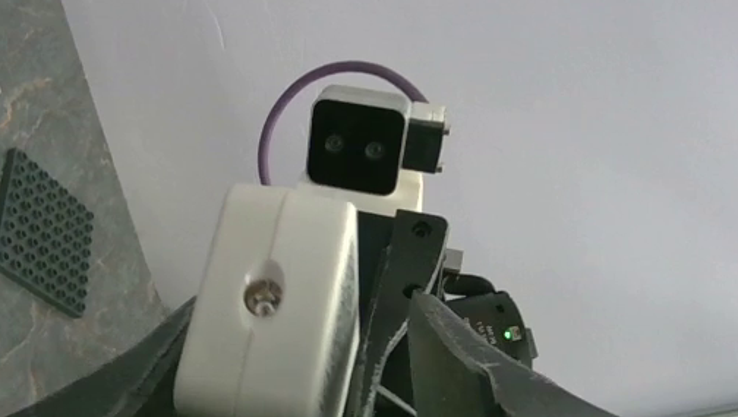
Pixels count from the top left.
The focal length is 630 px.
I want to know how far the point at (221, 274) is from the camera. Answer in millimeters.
106 mm.
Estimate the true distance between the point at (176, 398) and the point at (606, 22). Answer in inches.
32.0 in.
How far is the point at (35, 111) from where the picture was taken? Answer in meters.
0.643 m.
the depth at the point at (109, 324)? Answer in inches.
26.7 in.
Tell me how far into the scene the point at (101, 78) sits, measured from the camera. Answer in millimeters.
794 mm.
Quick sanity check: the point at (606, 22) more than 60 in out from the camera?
No.
